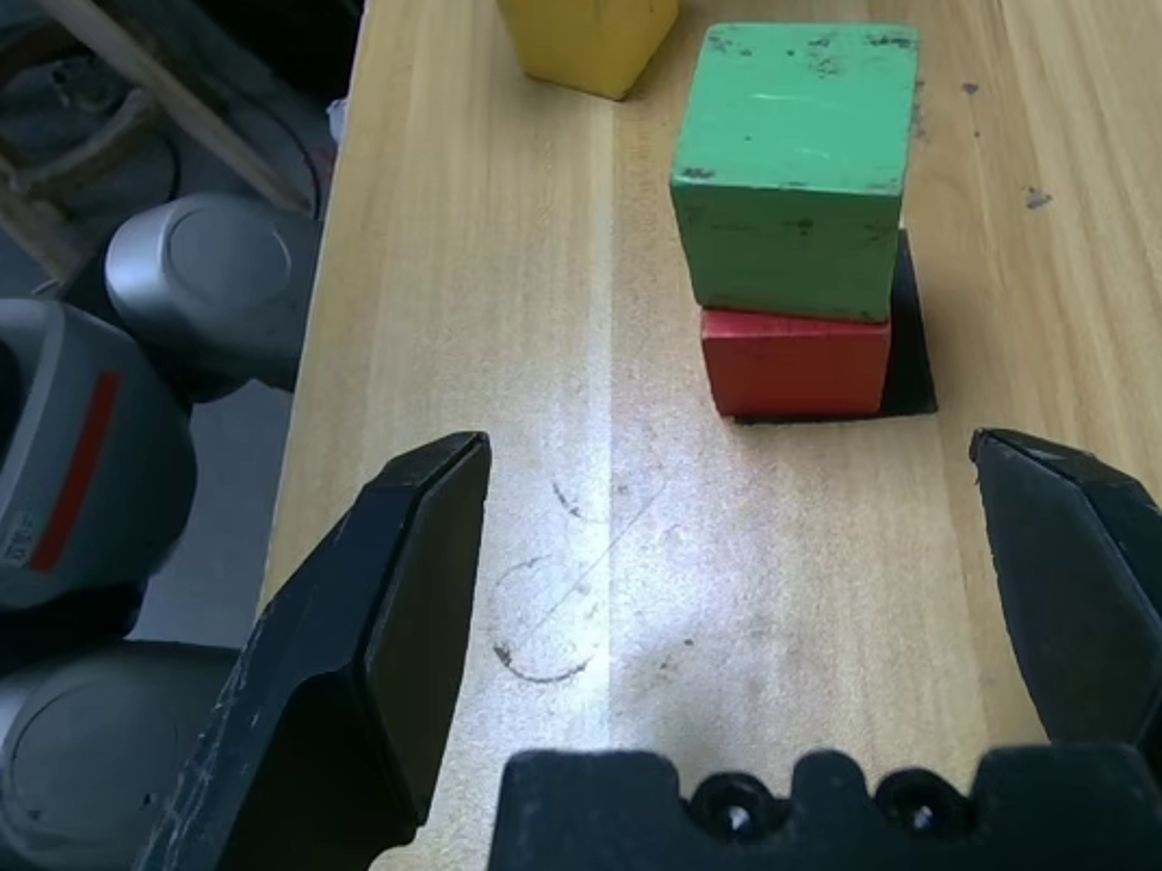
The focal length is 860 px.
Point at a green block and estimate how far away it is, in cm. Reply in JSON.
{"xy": [788, 185], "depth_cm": 14.3}
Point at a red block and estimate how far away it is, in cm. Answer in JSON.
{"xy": [772, 365], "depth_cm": 18.9}
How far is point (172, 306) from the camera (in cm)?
41.2
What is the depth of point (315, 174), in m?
1.40
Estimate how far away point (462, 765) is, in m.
0.19
